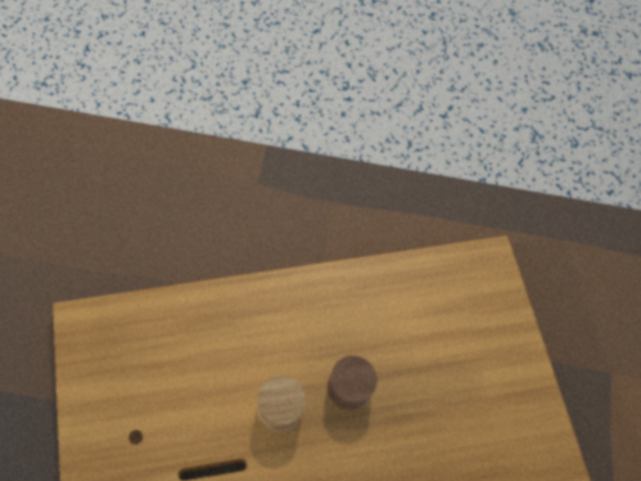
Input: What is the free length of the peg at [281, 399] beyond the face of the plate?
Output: About 1.8 centimetres
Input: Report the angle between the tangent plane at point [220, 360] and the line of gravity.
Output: About 90 deg
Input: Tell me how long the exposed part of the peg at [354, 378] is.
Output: About 1.7 centimetres
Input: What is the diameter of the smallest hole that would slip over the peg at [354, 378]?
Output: About 1.9 centimetres
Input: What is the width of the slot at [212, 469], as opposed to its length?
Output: About 0.5 centimetres
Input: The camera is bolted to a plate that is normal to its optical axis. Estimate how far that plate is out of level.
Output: About 24 deg
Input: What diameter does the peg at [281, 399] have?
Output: About 1.9 centimetres
